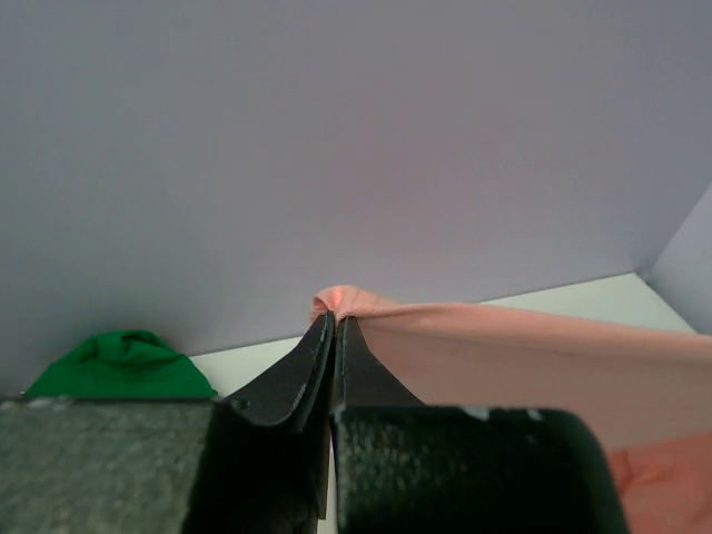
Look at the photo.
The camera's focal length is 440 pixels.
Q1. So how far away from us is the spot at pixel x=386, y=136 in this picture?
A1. 20.5 in

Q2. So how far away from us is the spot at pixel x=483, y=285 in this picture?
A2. 30.9 in

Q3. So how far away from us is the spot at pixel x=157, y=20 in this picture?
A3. 14.9 in

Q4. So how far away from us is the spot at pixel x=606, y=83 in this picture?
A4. 21.8 in

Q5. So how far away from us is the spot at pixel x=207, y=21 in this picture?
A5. 15.3 in

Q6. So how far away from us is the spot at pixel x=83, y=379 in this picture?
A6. 22.5 in

